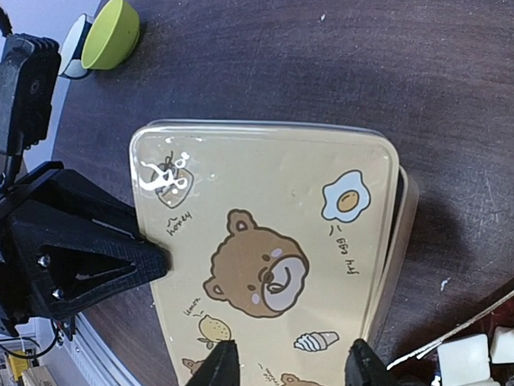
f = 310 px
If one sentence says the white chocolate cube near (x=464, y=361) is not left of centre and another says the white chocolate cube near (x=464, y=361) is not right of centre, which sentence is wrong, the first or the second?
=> the second
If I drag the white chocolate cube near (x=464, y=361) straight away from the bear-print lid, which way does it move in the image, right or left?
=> right
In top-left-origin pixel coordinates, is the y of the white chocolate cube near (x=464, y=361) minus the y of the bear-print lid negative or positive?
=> positive
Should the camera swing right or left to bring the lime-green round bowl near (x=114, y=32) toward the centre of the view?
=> left
